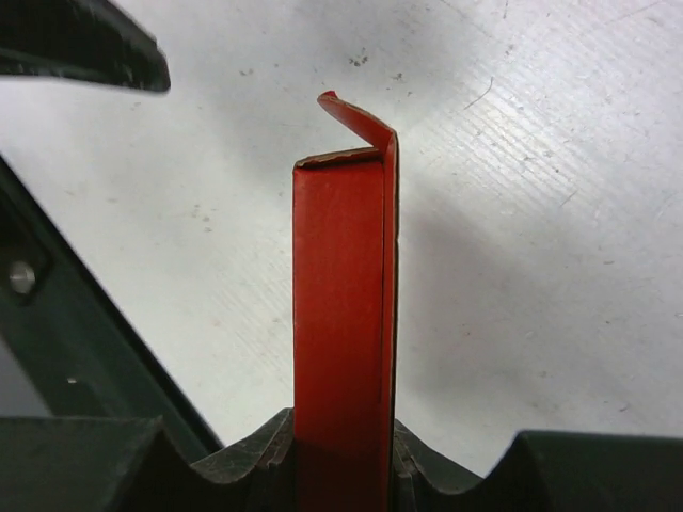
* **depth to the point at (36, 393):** 38 cm
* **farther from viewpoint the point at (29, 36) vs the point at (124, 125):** the point at (124, 125)
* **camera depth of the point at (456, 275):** 22 cm
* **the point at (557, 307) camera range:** 20 cm
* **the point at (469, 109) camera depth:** 21 cm
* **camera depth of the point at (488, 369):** 22 cm
